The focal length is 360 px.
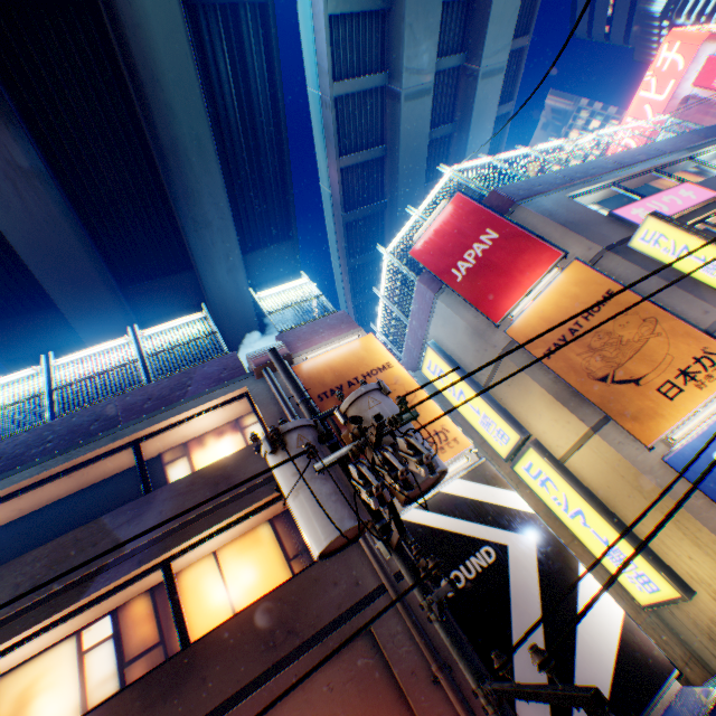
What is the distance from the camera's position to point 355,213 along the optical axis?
23812 millimetres

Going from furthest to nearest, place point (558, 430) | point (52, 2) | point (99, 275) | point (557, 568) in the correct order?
point (99, 275) > point (52, 2) > point (558, 430) > point (557, 568)

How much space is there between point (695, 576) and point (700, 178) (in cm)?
1539

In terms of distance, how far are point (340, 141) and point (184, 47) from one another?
28.4 ft

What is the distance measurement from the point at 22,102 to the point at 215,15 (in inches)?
331

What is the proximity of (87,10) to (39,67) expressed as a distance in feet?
9.02

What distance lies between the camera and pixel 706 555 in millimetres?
7664

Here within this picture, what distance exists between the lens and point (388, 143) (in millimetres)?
21422

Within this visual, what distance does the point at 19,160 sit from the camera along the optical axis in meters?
13.6

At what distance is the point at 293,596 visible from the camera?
253 inches

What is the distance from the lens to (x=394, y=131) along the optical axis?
20500mm

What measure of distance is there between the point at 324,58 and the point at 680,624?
24618mm

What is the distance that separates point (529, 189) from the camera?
11.9 metres

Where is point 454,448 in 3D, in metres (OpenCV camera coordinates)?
(2.24, 2.08, 8.28)

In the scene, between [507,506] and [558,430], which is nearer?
[507,506]

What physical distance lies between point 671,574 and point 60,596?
42.0ft

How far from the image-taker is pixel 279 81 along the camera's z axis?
1770 cm

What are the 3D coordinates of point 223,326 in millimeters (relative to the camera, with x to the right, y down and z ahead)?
(-8949, -2117, 23766)

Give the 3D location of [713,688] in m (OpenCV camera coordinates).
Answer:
(5.21, 4.84, 5.25)

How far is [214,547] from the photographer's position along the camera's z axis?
7.84m

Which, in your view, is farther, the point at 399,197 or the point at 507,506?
the point at 399,197

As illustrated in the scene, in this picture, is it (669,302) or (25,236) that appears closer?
(669,302)

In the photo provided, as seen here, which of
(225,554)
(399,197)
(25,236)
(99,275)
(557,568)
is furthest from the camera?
(399,197)
